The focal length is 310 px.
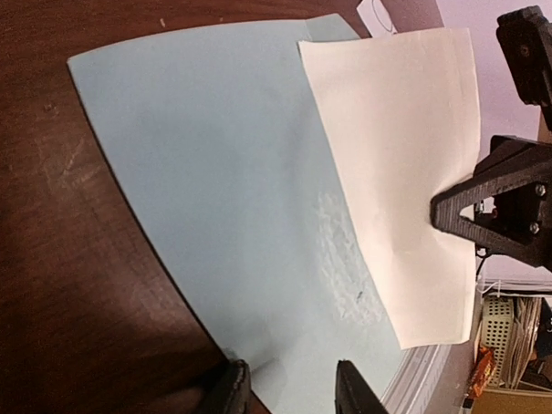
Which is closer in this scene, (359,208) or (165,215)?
(165,215)

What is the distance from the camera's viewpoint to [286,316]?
11.0 centimetres

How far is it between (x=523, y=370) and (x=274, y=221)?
0.878 m

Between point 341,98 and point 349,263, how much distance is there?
0.078m

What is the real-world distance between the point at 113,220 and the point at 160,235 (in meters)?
0.014

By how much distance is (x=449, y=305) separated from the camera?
0.514ft

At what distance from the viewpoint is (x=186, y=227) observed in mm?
84

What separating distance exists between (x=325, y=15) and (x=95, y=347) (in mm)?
177

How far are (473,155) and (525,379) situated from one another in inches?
136.19

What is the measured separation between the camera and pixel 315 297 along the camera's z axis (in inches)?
4.80

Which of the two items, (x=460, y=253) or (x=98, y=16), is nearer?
(x=98, y=16)

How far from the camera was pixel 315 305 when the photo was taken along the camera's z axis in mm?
122

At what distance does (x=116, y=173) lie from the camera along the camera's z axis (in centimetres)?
6.9

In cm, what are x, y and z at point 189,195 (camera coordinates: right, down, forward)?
(-2.5, -0.3, 8.5)

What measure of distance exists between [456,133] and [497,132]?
55.6 centimetres

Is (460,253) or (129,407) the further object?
(460,253)

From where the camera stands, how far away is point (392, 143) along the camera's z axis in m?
0.136

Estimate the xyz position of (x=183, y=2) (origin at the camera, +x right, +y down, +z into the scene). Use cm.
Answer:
(-3.1, -6.7, 8.3)

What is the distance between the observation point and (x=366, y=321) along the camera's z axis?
0.152 meters

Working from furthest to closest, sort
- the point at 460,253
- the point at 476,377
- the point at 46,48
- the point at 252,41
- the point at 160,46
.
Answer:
the point at 476,377, the point at 460,253, the point at 252,41, the point at 160,46, the point at 46,48

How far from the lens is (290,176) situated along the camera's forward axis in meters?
0.116

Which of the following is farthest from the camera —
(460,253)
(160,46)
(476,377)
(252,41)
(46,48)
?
(476,377)

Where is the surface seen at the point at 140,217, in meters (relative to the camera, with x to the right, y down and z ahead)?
(-0.035, 0.003, 0.074)
